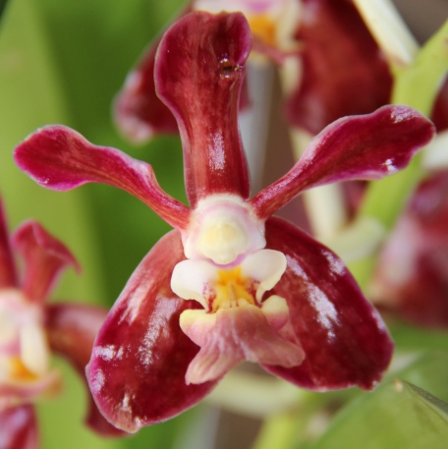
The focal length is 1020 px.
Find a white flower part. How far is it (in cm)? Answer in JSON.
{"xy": [228, 280], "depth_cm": 11.0}
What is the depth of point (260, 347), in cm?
10.2
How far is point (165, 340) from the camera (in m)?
0.11
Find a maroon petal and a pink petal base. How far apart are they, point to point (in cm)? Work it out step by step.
Maroon petal: pixel (145, 347), depth ≈ 11.0 cm
Pink petal base: pixel (236, 343), depth ≈ 10.2 cm
Offset across the image ≈ 1.0 cm
Depth offset = 11.0 − 10.2 = 0.8 cm
Straight-line distance = √(offset across the image² + depth offset²) = √(1.0² + 0.8²) = 1.3 cm
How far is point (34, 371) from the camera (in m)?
0.13
